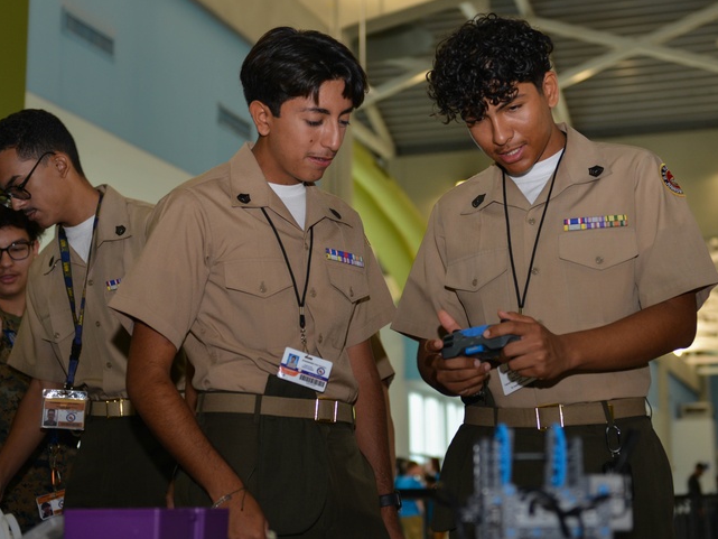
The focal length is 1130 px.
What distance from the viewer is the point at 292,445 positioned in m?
2.37

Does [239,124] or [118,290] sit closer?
[118,290]

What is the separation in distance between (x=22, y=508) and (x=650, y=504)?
193 centimetres

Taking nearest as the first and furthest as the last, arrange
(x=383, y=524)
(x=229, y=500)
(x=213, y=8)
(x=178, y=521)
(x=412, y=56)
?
(x=178, y=521)
(x=229, y=500)
(x=383, y=524)
(x=213, y=8)
(x=412, y=56)

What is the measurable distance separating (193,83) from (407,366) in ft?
33.4

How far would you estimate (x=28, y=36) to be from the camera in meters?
5.97

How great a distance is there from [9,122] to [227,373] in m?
1.20

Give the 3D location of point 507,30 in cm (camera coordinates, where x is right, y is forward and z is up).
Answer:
(32, 240, 51)

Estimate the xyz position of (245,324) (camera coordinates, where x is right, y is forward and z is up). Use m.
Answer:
(-0.24, 2.44, -0.12)

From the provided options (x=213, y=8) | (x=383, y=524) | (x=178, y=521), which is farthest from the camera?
(x=213, y=8)

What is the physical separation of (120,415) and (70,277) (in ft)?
1.46

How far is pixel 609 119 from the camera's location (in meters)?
13.6

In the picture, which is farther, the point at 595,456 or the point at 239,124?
the point at 239,124

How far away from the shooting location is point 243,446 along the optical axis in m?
2.33

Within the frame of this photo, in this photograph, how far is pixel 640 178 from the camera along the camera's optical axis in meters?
2.41

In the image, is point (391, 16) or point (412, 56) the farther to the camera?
point (412, 56)

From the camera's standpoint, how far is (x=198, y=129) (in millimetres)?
8068

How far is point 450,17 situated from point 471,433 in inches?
384

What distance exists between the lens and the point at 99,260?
309 centimetres

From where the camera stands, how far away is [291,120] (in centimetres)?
249

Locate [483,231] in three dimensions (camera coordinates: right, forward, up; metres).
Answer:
(0.28, 2.54, 0.09)

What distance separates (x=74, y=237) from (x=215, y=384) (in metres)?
0.99

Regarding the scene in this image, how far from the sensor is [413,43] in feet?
36.8
